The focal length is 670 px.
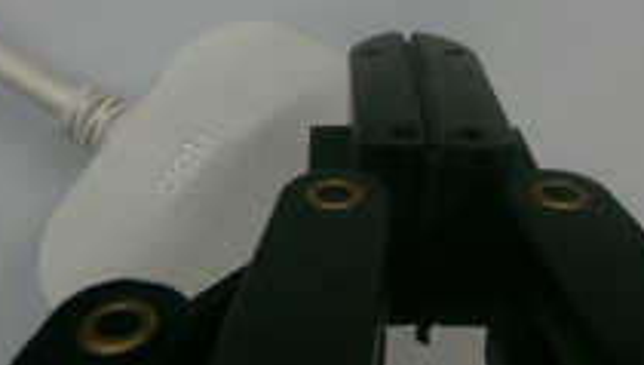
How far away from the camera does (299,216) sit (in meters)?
0.074

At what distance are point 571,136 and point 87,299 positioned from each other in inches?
4.90

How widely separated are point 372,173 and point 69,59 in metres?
0.111

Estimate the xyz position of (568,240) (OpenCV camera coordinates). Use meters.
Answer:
(0.026, 0.006, 0.070)

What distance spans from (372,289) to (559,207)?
26 millimetres

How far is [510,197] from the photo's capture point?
0.253 ft

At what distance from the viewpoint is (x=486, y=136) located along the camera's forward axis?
8.5cm

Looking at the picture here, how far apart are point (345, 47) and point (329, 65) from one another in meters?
0.038

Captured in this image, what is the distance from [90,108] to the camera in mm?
136

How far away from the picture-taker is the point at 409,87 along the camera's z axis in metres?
0.097

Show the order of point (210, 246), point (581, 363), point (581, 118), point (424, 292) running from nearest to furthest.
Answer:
point (581, 363) < point (424, 292) < point (210, 246) < point (581, 118)

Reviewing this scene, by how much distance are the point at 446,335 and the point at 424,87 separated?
0.037 meters

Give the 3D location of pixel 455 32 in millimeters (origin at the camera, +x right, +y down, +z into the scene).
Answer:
(34, -39, 166)

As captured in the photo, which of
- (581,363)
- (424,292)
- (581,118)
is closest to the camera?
(581,363)

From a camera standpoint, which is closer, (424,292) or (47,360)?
(47,360)

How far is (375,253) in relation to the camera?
6.9 centimetres

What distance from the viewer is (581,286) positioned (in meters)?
0.063

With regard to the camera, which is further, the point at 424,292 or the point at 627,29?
the point at 627,29

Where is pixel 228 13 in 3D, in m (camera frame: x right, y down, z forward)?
(-0.024, -0.044, 0.170)

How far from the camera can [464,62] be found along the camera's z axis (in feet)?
0.342

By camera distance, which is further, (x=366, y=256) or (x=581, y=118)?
(x=581, y=118)

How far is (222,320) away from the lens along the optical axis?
0.236ft

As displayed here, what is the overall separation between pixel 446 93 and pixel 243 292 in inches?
1.83
